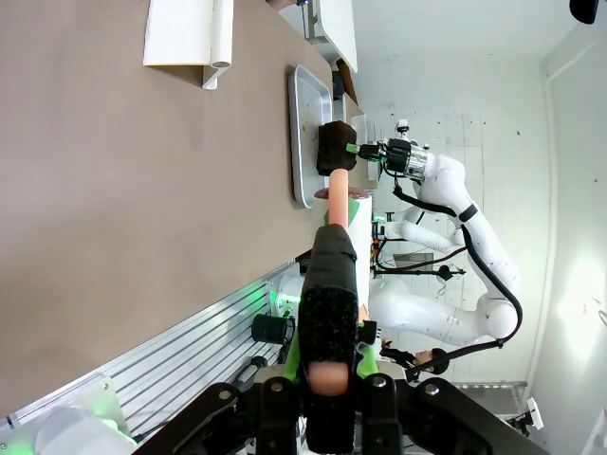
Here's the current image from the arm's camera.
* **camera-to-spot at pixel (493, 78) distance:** 297 cm
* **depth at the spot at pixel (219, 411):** 8 cm
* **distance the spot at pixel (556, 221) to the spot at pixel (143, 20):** 393 cm
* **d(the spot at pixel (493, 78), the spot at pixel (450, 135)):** 82 cm
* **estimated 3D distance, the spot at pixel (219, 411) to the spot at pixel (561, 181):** 383 cm
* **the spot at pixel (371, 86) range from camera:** 349 cm
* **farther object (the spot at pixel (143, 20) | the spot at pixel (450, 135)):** the spot at pixel (450, 135)
